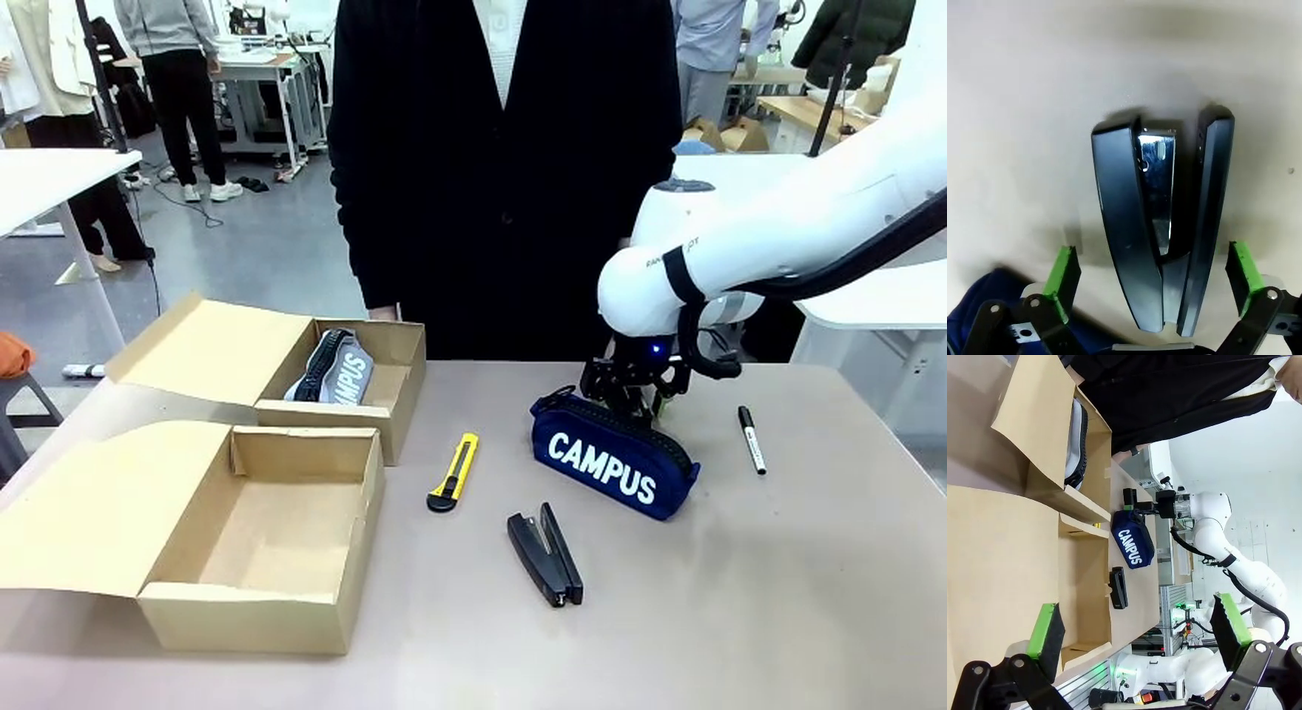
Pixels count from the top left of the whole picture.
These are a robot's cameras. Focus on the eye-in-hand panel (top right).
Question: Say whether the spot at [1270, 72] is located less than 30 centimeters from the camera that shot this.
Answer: Yes

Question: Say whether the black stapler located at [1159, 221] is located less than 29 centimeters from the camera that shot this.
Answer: Yes

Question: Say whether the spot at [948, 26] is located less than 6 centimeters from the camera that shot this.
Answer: No

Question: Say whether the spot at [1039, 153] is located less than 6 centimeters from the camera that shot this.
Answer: No

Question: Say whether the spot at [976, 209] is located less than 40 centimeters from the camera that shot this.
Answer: Yes

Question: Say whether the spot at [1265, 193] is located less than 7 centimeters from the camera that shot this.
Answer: No

